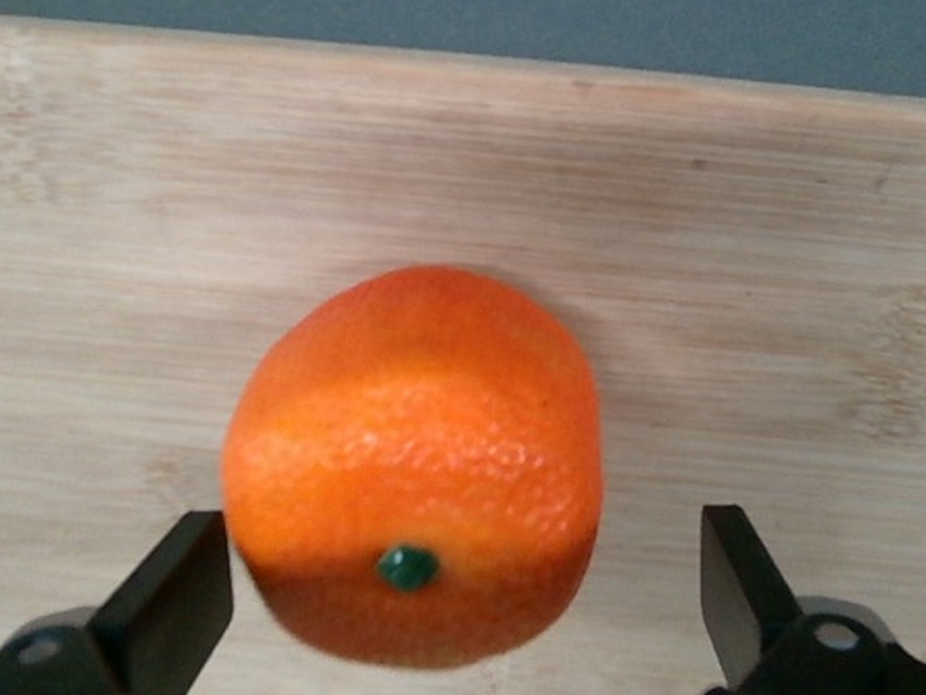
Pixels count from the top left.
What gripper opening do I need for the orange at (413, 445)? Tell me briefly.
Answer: My estimate is 6.3 cm.
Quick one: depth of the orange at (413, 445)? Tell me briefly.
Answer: Close to 12.1 cm.
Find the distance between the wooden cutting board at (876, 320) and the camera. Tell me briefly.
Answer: The camera is 16.6 cm from the wooden cutting board at (876, 320).
